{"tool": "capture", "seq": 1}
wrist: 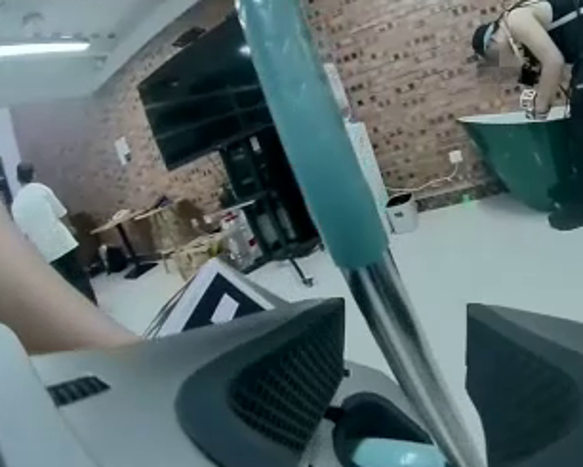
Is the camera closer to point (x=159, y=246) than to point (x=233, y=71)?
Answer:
No
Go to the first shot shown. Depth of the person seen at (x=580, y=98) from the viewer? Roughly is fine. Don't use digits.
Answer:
Sixty-eight centimetres
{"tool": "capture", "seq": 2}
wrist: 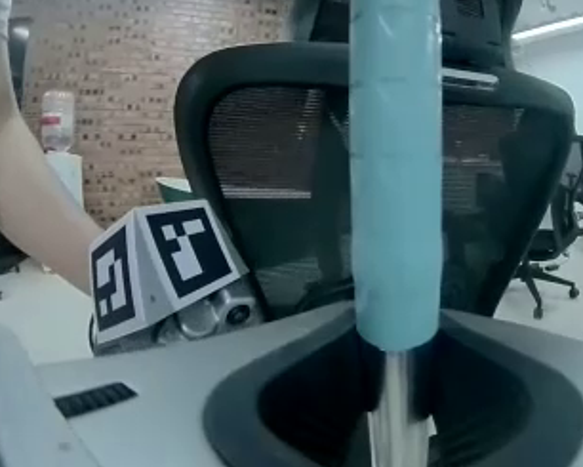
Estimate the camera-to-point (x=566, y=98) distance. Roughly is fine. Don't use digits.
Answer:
Twenty-three centimetres
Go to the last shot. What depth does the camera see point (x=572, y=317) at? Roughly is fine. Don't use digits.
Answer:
One hundred nine centimetres
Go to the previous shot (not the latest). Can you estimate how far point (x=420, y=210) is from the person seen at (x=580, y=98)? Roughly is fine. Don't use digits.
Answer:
One hundred fifty-one centimetres
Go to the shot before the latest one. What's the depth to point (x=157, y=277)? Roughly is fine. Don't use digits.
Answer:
Three hundred sixty-six centimetres
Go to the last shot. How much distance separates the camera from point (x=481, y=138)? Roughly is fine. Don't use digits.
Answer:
Twenty-seven centimetres
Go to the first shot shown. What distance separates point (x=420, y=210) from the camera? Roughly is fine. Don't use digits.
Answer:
Two hundred fourteen centimetres
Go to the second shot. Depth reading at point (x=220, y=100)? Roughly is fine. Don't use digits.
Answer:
Twenty-five centimetres
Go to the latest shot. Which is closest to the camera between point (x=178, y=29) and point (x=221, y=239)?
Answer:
Point (x=221, y=239)
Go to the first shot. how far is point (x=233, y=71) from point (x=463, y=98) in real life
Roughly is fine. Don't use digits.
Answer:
One hundred fifty-six centimetres
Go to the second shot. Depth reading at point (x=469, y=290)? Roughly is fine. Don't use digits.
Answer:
Forty-two centimetres
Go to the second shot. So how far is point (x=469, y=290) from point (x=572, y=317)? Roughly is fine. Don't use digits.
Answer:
One hundred forty-one centimetres
